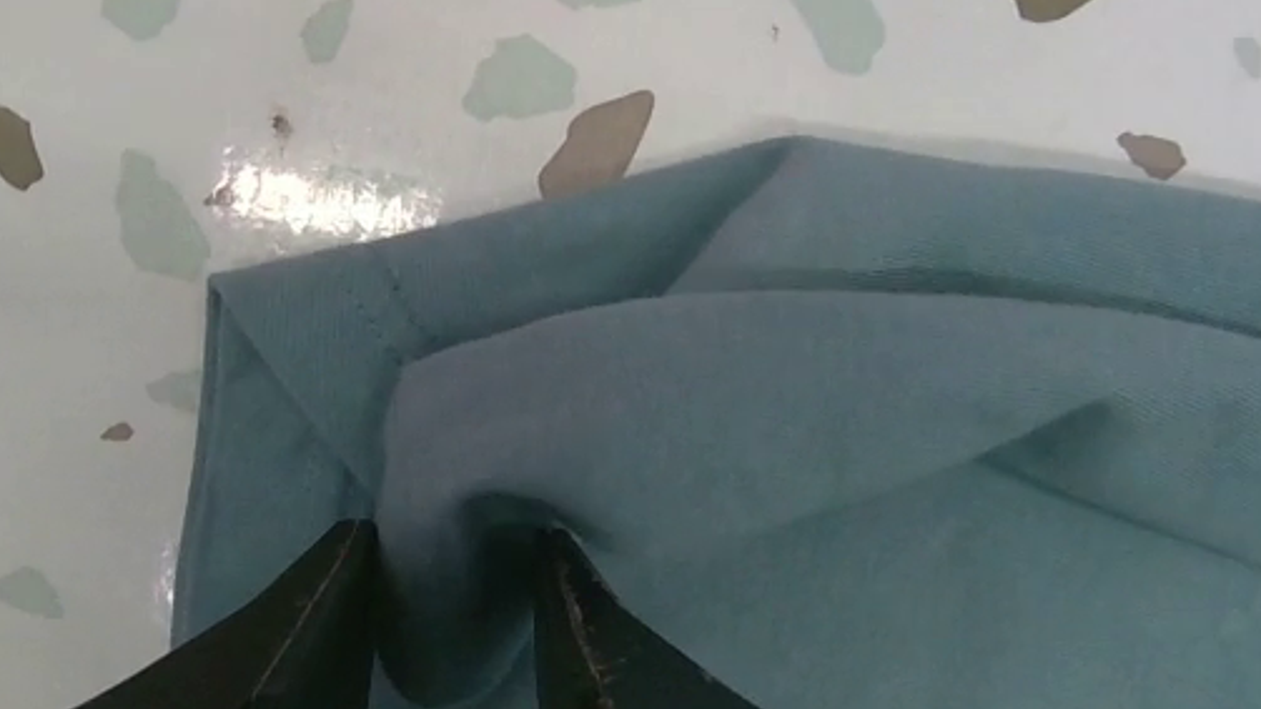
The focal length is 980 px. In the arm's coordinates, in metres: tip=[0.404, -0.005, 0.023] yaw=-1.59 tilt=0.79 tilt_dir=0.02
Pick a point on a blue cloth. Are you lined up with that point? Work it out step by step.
Blue cloth: pixel (918, 434)
Going straight down, the gripper lands at: (453, 547)
Gap right in the image: about 0.070 m
Gap up in the image: about 0.017 m
Image right, in the arm's axes = (cos(yaw), sin(yaw)) = (cos(-1.59), sin(-1.59)) = (-0.019, -1.000)
Image up, in the arm's axes = (-sin(yaw), cos(yaw)) = (1.000, -0.019)
Move = gap right * image right + gap up * image up = 0.070 * (-0.019, -1.000) + 0.017 * (1.000, -0.019) = (0.016, -0.070) m
New position = tip + move = (0.404, -0.005) + (0.016, -0.070) = (0.420, -0.075) m
Length of the move = sqrt(0.016^2 + (-0.070)^2) = 0.072 m
Lined up (within 0.02 m)? 0.072 >= 0.02, so no
